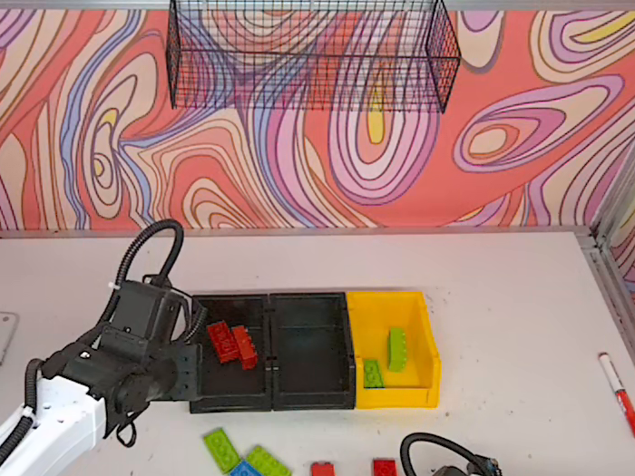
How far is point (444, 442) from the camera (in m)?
0.759
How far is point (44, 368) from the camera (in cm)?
58.8
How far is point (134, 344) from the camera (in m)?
0.650
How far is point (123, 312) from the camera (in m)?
0.659
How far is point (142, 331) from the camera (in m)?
0.649
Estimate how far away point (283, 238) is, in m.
1.284
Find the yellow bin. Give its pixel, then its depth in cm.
(372, 325), 111.2 cm
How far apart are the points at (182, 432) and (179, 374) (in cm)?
22.9
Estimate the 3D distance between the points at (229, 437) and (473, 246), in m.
0.614
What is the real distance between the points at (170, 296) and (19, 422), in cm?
20.7
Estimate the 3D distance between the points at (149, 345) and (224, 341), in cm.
41.3
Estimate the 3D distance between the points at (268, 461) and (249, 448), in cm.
4.0
